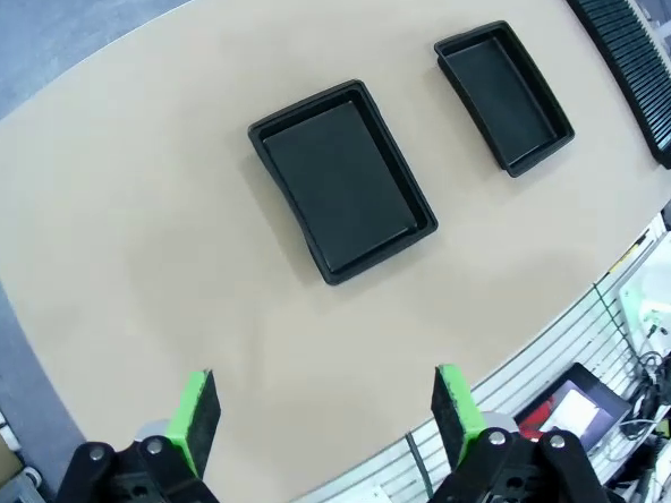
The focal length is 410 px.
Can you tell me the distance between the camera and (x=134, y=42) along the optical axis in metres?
0.403

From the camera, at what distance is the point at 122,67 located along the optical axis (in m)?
0.400

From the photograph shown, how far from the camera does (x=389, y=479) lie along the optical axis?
0.573 m

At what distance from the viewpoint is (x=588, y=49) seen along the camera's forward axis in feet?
1.866

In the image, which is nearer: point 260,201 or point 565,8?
point 260,201

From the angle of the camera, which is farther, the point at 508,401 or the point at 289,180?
the point at 508,401

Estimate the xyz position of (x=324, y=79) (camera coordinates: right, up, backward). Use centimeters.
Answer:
(-1.2, 20.5, -46.1)

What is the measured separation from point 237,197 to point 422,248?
0.222 metres

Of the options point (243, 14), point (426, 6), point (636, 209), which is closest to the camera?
point (243, 14)

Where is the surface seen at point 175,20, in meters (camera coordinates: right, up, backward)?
(-0.191, 0.280, -0.415)

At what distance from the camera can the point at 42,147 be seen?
372 millimetres

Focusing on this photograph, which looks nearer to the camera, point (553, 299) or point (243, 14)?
point (243, 14)

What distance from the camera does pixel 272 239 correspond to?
0.436 m

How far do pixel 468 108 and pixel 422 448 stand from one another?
492 millimetres

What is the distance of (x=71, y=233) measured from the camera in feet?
1.242

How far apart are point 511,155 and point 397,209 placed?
0.603ft

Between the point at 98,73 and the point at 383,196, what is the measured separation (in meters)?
0.366

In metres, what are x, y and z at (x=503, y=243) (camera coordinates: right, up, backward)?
(0.224, 0.011, -0.516)

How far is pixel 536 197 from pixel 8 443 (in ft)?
5.581

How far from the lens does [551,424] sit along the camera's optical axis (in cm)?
57.2

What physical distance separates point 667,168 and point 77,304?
948 millimetres

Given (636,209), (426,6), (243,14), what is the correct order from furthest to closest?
(636,209) > (426,6) > (243,14)

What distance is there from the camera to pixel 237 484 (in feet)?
1.354
